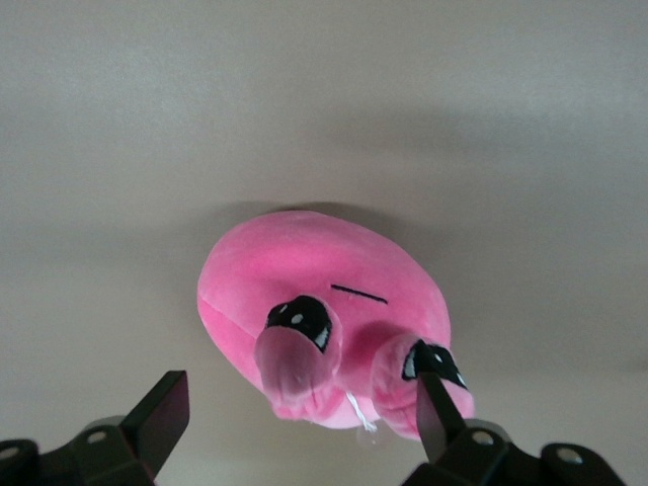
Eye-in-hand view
I want to know the distance between the gripper fingertips and the toy.
A) 1.7 inches B) 0.3 inches C) 0.5 inches D) 0.9 inches
Answer: A
